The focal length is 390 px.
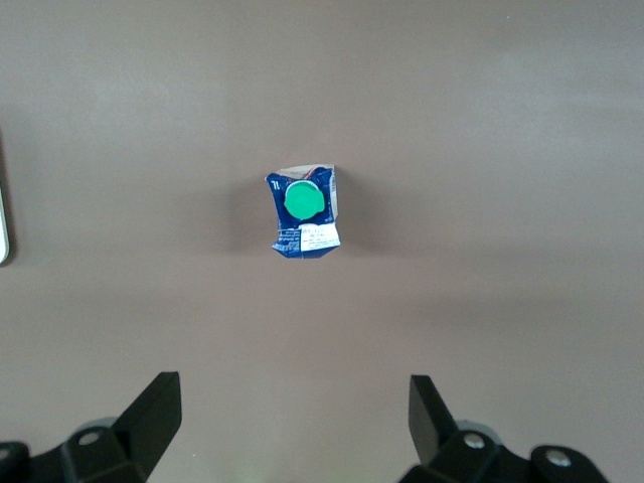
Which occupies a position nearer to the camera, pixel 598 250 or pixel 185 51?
pixel 185 51

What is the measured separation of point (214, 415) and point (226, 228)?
30.3cm

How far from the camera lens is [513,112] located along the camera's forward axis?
20.07 inches

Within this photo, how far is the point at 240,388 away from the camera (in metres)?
0.603

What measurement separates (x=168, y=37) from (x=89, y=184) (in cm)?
22.5

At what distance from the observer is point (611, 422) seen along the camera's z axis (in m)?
0.611

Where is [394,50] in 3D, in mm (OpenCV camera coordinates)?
(90, -246, 495)

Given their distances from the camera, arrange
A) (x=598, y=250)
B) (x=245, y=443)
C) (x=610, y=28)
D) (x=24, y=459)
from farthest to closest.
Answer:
(x=245, y=443) > (x=598, y=250) > (x=610, y=28) > (x=24, y=459)

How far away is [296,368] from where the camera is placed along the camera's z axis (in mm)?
594

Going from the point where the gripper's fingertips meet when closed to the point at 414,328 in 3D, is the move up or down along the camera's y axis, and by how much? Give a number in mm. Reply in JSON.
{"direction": "down", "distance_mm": 67}

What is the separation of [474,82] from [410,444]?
0.550 m

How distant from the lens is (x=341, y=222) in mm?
544

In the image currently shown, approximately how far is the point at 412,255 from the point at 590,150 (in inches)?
10.85

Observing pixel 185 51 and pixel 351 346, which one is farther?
pixel 351 346

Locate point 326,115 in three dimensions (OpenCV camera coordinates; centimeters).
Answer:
(0.3, -16.9, 51.3)

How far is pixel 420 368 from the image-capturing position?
0.593 m

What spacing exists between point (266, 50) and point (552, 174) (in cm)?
41.6

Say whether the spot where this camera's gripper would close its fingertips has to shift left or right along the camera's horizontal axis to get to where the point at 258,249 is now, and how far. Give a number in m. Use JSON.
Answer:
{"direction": "left", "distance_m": 0.083}

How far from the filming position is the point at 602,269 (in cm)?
55.6

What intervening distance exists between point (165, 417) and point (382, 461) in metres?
0.595

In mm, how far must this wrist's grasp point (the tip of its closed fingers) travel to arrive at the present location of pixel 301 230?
197

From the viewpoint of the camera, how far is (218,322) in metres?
0.579

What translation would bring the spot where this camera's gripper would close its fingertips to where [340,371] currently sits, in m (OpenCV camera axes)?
(0.035, 0.137, 0.431)

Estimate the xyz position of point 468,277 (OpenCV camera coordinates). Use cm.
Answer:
(20.7, 4.9, 56.0)

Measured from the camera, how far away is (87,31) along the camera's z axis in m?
0.492

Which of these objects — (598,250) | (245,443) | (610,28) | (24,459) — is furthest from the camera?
(245,443)

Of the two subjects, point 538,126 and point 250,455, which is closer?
point 538,126
